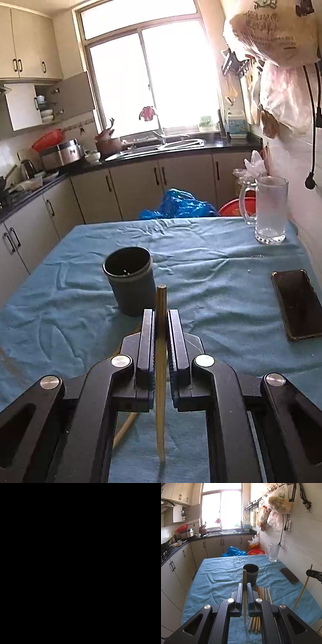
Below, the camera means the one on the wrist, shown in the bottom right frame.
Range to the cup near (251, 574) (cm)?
34.7

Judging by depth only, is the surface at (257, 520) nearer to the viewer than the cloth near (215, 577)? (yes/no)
no

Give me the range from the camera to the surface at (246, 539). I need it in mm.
1536

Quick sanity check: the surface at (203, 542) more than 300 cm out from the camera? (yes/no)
no

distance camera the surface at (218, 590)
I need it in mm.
367

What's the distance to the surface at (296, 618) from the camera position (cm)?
3.9

